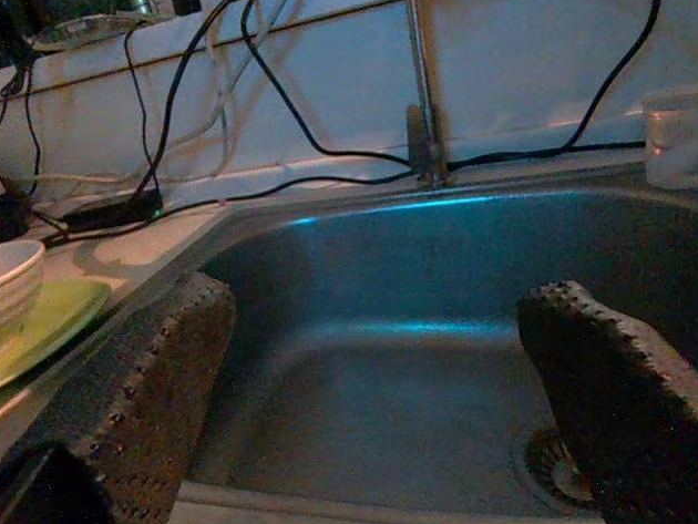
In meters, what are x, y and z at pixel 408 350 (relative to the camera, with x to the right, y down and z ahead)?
(0.068, 0.102, 0.517)

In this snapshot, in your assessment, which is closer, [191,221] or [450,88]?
[450,88]

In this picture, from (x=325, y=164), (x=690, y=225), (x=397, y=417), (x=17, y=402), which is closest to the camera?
(x=17, y=402)

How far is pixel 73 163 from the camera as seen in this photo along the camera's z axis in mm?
663

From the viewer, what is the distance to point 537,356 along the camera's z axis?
97mm

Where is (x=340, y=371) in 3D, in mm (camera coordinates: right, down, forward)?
(-10, 125, 510)

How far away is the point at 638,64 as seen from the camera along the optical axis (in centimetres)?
44.7

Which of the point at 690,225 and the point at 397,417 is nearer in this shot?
the point at 690,225

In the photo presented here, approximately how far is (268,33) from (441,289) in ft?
1.151

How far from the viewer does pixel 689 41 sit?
16.80 inches

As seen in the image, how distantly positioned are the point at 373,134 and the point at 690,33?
0.323m

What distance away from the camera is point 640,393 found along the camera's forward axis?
6.7 cm

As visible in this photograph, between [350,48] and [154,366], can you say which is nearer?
[154,366]

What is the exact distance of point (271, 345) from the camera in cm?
52.2

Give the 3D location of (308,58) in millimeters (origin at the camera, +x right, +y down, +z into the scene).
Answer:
(-47, -235, 508)

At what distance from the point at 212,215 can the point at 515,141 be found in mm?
385

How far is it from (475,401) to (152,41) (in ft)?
1.826

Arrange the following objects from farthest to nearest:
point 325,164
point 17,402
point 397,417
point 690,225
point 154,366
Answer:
point 325,164 > point 397,417 > point 690,225 > point 17,402 > point 154,366

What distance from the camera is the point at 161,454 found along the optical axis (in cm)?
6.8

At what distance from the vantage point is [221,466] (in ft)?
1.369

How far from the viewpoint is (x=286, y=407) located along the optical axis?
0.481 meters

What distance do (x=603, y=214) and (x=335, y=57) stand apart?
1.072 feet

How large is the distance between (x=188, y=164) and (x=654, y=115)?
0.542m
